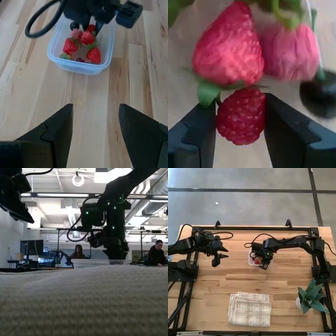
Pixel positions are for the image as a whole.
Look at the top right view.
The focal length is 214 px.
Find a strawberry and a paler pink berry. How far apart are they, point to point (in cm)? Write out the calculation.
Strawberry: pixel (229, 53), depth ≈ 8.4 cm
Paler pink berry: pixel (289, 52), depth ≈ 8.7 cm
Gap across the image ≈ 2.5 cm
Depth gap = 8.7 - 8.4 = 0.3 cm
Distance = √(gap across the image² + depth gap²) = √(2.5² + 0.3²) = 2.5 cm
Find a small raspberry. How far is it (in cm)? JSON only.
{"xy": [241, 116], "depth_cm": 9.2}
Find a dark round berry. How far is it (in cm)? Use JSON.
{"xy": [325, 95], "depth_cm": 10.6}
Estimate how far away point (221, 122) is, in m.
0.095
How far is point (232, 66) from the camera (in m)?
0.084
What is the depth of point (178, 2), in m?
0.094
